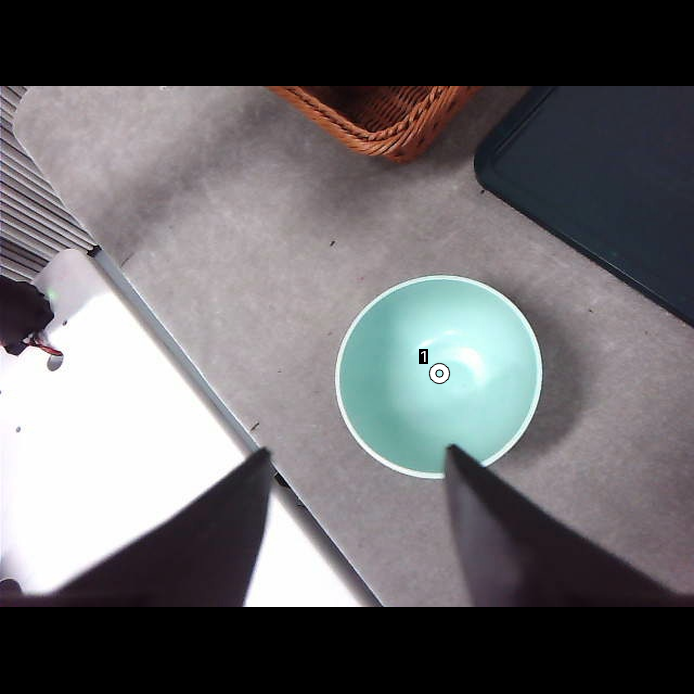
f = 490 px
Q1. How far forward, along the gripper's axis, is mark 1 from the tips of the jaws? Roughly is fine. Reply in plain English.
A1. 20 cm forward.

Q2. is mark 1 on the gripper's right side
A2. Yes.

